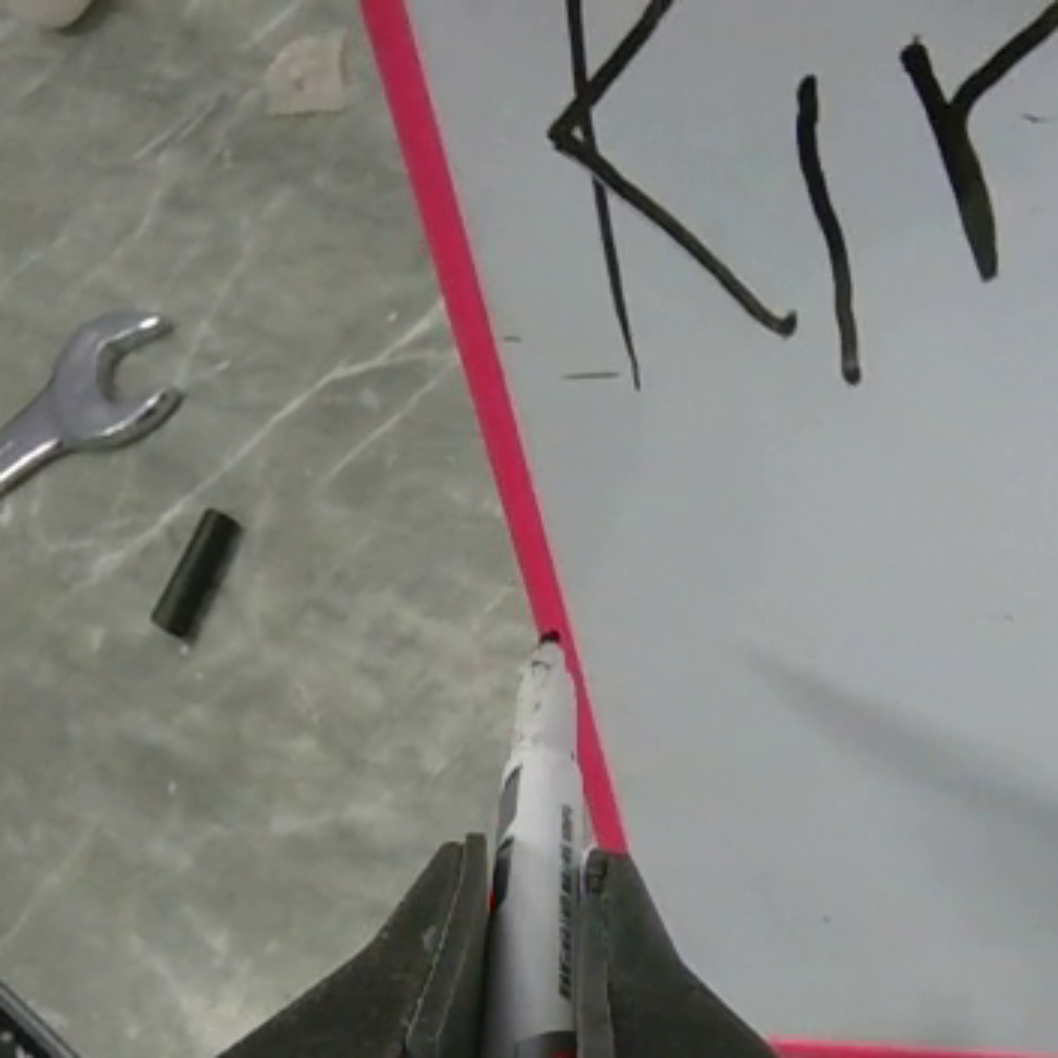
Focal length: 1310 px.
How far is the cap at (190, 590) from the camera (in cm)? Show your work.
True span: about 4.3 cm
Edge pixels: (168, 635), (229, 514)
Apparent span = sqrt((229 - 168)^2 + (635 - 514)^2) = 136 px
Distance = focal length * true span / apparent span = 1310 * 4.3 / 136 = 41.4 cm
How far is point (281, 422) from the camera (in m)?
0.42
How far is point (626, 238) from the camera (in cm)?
19.1
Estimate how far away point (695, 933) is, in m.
0.29
